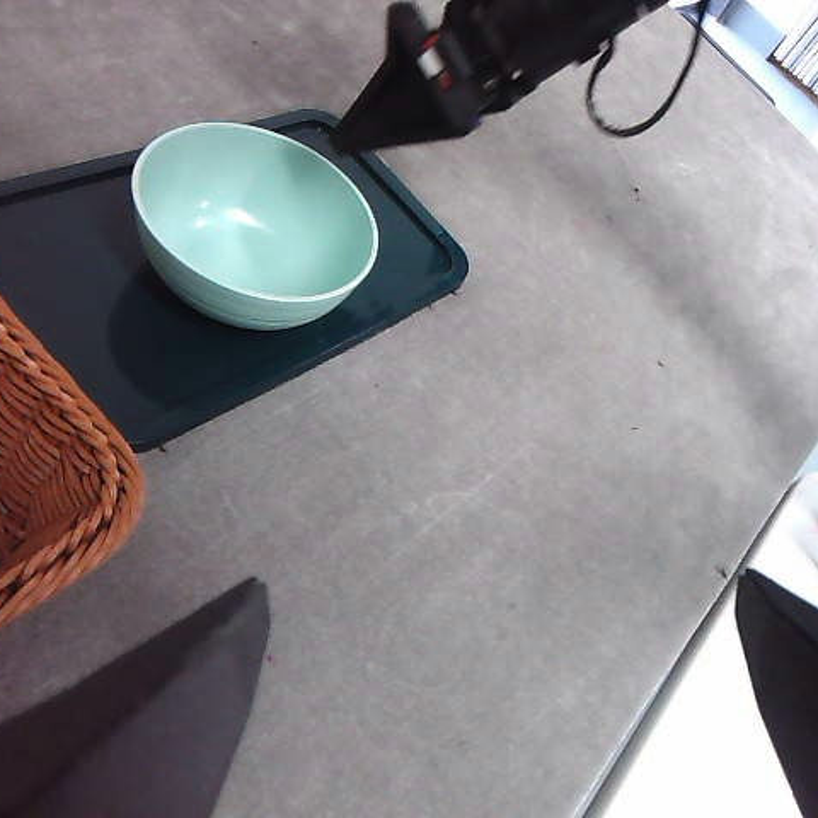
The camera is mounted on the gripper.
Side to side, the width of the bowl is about 11.9 cm.
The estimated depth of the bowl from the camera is 46.0 cm.
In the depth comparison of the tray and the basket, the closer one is the basket.
